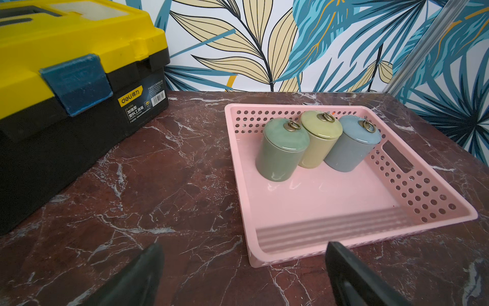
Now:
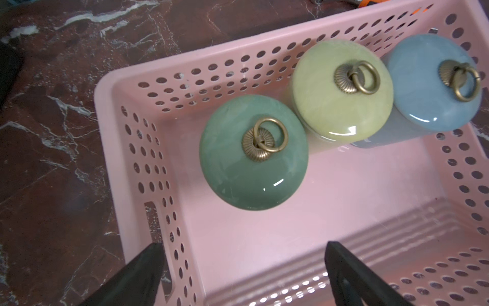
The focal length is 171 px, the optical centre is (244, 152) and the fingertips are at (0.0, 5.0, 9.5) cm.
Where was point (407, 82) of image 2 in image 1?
[347, 125]
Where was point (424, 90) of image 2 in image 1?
[354, 128]
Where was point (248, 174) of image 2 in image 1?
[287, 134]
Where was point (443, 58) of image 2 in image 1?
[359, 120]
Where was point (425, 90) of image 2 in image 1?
[355, 128]
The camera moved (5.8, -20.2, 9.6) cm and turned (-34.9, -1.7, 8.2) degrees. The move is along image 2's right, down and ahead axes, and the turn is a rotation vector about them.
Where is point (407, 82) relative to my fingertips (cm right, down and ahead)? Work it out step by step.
Match in image 1: (347, 125)
Lens distortion: small
With the camera's turn undone = (347, 125) rotated by (34.9, 1.7, -8.2) degrees = (383, -41)
Disparity in y = -41 − 82 = -123 px
Pixels from centre = -41 − 152 = -193 px
Depth = (focal length × move down − pixels from centre × move ahead) / disparity = (171 × (-20.2) − (-193) × 9.6) / (-123) = (-3454.2 − (-1852.8)) / (-123) = -1601.4 / (-123) = 13.0 cm
Right of the camera ≈ 12.5 cm
Down from the camera ≈ -5.0 cm
From the fingertips = (right, down, depth) − fingertips = (12.5, -5.0, 13.0) − (0.0, 5.0, 9.5) = (12.5, -10.0, 3.5) cm
Would the fingertips close on that exact spot? no
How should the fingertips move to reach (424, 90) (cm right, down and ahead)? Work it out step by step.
Match in image 1: (354, 128)
Lens distortion: small
With the camera's turn undone = (354, 128) rotated by (34.9, 1.7, -8.2) degrees = (392, -36)
Disparity in y = -36 − 90 = -126 px
Pixels from centre = -36 − 152 = -188 px
Depth = (focal length × move down − pixels from centre × move ahead) / disparity = (171 × (-20.2) − (-188) × 9.6) / (-126) = (-3454.2 − (-1804.8)) / (-126) = -1649.4 / (-126) = 13.1 cm
Right of the camera ≈ 13.8 cm
Down from the camera ≈ -4.5 cm
From the fingertips = (right, down, depth) − fingertips = (13.8, -4.5, 13.1) − (0.0, 5.0, 9.5) = (13.8, -9.5, 3.6) cm
Would the fingertips close on that exact spot? no
